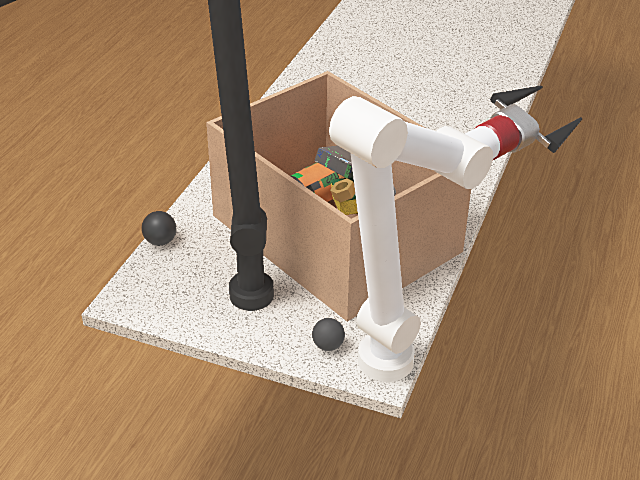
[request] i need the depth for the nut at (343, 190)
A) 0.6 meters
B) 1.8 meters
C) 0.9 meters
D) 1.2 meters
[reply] B
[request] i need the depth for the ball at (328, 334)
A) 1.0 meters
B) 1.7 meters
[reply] B
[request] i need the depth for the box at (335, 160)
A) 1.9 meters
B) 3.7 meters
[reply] A
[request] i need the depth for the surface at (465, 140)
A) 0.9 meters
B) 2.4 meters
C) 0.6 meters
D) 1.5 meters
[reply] D
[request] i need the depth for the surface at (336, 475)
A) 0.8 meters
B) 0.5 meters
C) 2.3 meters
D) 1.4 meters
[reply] C
